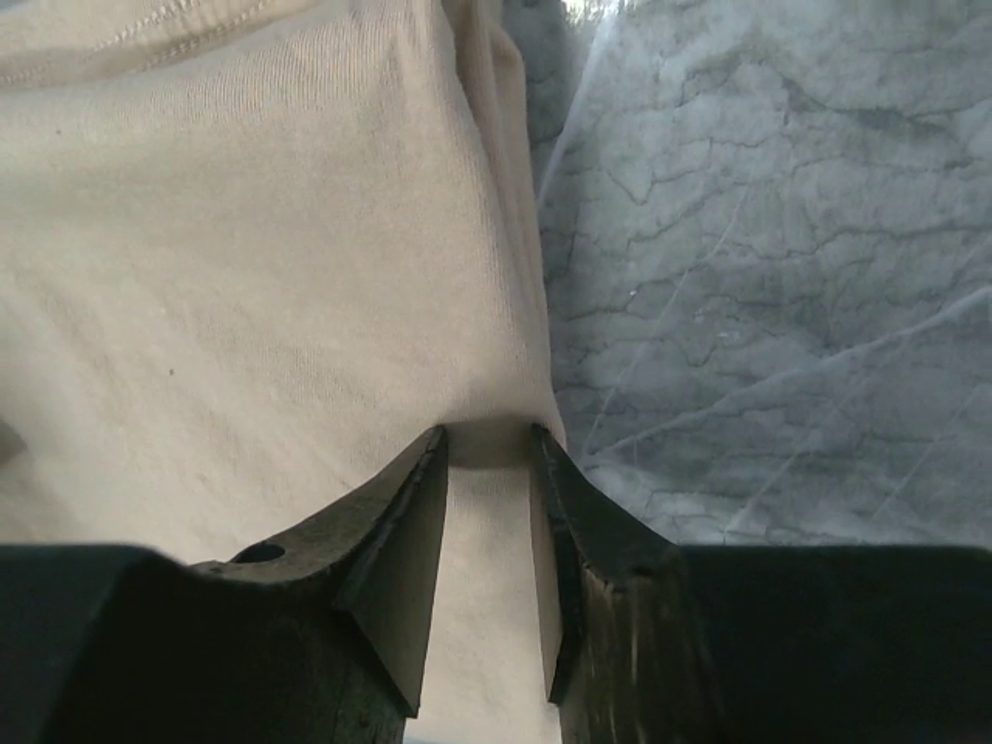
Input: Tool tip moves 6 centimetres along its heading. Still short of the tan cloth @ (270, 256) afterwards? Yes or no?
Output: No
Input: The tan cloth is to the right of the end effector, true? Yes or no?
Output: No
